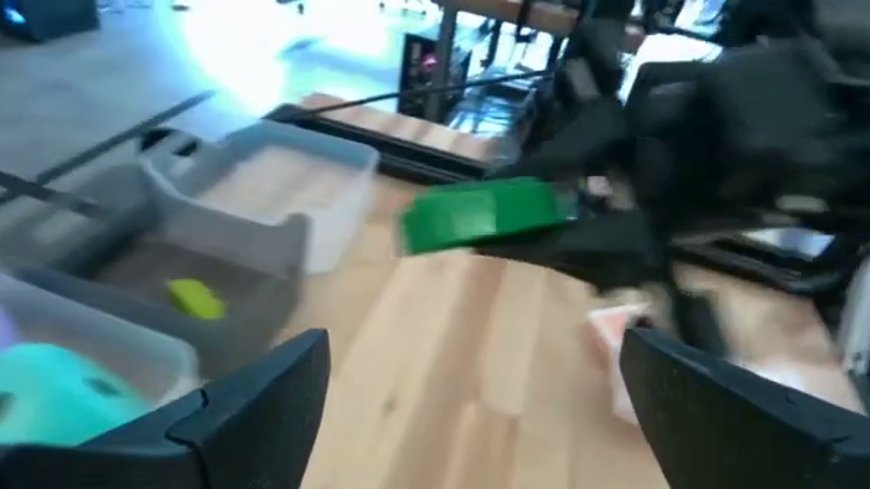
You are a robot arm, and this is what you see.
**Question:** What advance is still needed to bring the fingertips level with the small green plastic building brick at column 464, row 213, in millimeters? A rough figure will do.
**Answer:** Estimated 104 mm.

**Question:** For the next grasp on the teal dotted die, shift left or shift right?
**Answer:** For the teal dotted die, it's left.

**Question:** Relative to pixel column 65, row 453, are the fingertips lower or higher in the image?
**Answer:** The fingertips are higher in the image.

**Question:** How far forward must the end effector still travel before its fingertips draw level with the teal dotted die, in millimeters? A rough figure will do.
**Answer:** I'd say 102 mm.

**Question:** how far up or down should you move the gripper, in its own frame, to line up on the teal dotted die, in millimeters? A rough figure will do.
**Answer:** Around 87 mm down, I think.

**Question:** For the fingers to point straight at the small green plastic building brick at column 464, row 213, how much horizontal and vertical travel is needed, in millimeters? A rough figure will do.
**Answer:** Translate 0 mm left and 8 mm up.

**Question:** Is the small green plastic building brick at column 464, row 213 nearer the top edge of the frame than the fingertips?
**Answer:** Yes.

